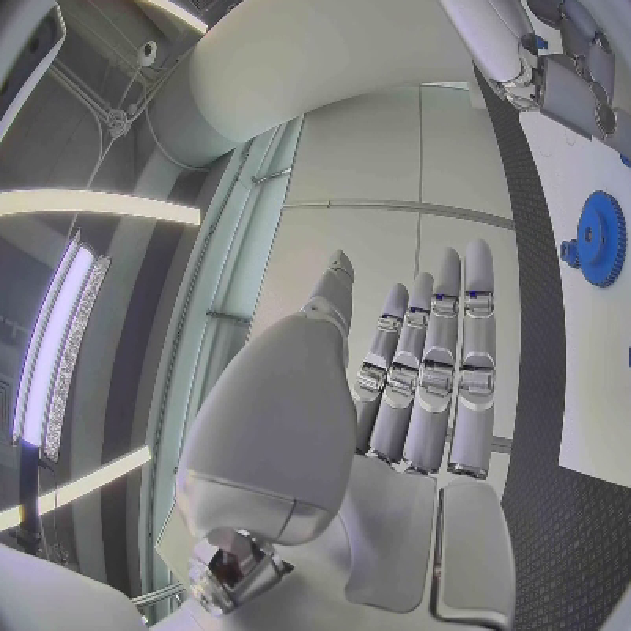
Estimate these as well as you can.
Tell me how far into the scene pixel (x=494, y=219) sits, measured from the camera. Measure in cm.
About 76.6 cm.
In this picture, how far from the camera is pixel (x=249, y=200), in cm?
Roughly 213.3 cm.
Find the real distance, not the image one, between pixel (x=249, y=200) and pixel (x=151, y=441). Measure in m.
2.068 m or so.
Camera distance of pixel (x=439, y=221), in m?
0.894 m from the camera.
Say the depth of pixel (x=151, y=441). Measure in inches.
The depth is 53.9 in.
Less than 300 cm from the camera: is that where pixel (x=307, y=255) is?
Yes
